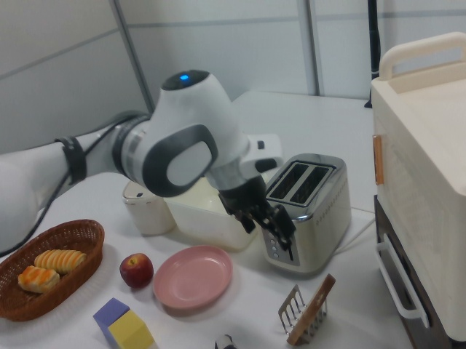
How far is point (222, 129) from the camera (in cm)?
61.4
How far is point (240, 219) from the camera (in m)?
0.817
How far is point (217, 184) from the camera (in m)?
0.676
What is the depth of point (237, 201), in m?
0.700
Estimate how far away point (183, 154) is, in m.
0.571
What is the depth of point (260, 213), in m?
0.725
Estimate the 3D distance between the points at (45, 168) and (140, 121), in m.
0.141
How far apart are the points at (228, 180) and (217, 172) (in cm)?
2.2
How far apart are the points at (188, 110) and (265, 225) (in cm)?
25.5
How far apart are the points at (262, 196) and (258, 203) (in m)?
0.013
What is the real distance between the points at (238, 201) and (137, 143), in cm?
19.4
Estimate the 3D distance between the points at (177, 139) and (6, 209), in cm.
21.6
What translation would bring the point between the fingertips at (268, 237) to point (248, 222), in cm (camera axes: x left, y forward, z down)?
3.5, 2.1, -2.4
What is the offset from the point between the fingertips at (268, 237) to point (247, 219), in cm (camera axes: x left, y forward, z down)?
3.7, 1.7, -3.2
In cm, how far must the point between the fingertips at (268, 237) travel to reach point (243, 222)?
5.3
